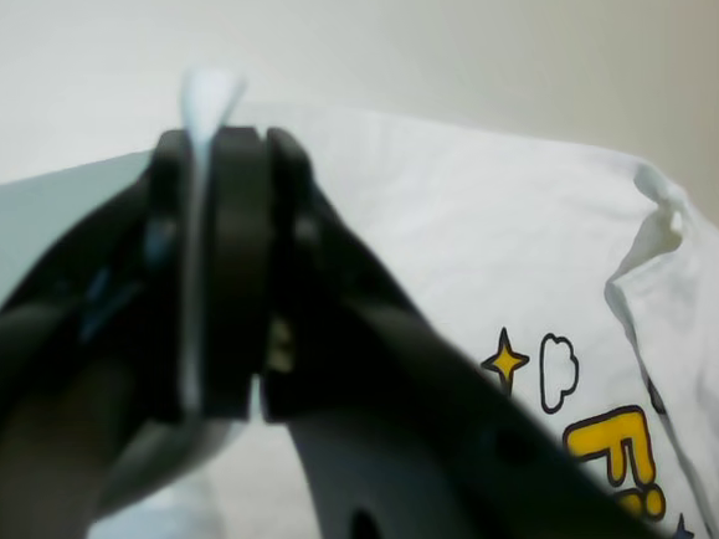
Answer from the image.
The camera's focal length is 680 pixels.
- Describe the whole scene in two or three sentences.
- A white piece of fabric that looks like a shirt lies on a pale surface, with cartoon-style printing towards the lower right. A dark, blurry gripper fills much of the left and lower part of the view, with a pale strip running down it. A muted grey-green area is visible at the left edge.
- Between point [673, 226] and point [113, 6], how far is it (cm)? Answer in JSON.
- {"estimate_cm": 33.5}
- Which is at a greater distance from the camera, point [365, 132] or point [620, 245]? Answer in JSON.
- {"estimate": "point [620, 245]"}
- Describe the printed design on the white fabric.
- It has yellow letters outlined in black, a yellow four-pointed star and an outlined cloud shape.
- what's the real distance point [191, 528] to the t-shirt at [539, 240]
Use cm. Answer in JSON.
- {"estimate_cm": 21.9}
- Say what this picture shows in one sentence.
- A blurry dark gripper is held close over a white printed garment spread on a light surface.
